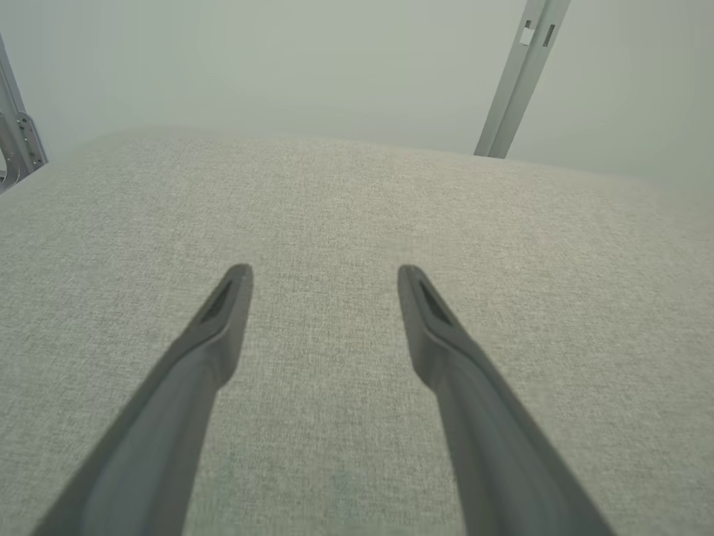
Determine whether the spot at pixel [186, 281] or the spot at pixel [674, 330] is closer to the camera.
spot at pixel [186, 281]

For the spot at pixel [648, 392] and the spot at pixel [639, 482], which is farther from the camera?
spot at pixel [648, 392]

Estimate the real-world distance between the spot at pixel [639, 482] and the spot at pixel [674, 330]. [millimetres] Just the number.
116

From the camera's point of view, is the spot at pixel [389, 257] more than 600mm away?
no

